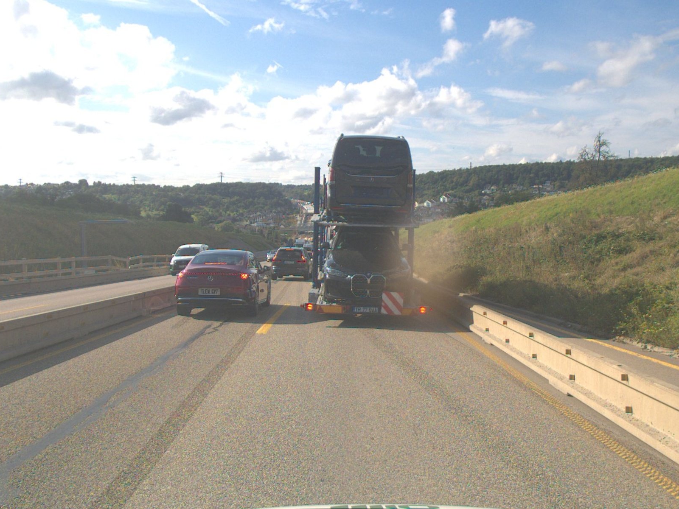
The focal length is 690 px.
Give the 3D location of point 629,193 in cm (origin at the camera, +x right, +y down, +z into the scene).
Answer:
(1735, -349, 4073)

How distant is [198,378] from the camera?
26.7 ft

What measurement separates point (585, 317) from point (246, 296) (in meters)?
7.02

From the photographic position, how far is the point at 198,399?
23.0 feet

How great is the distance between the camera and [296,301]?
20.2 metres

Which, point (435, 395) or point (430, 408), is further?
point (435, 395)

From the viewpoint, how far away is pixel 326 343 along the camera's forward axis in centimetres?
1130

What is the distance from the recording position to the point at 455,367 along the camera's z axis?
29.9 feet

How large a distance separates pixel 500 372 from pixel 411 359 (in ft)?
4.57

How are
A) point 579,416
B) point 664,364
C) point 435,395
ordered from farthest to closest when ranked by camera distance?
point 664,364 → point 435,395 → point 579,416

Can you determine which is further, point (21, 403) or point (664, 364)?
point (664, 364)

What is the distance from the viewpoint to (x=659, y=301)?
1195cm

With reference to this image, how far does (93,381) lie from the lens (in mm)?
7922

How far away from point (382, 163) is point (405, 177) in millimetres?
545

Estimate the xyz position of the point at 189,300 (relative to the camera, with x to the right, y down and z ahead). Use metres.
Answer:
(-3.12, 0.91, 14.35)

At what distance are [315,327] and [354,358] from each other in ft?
13.4

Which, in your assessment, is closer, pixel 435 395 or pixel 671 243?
pixel 435 395

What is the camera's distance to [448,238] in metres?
77.5

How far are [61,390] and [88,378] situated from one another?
71cm

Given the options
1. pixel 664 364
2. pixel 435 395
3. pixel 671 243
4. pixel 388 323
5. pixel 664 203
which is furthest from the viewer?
pixel 664 203

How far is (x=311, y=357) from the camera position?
32.4ft

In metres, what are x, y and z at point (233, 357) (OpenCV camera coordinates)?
(-1.48, 1.37, 9.61)

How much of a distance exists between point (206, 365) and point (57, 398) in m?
2.47
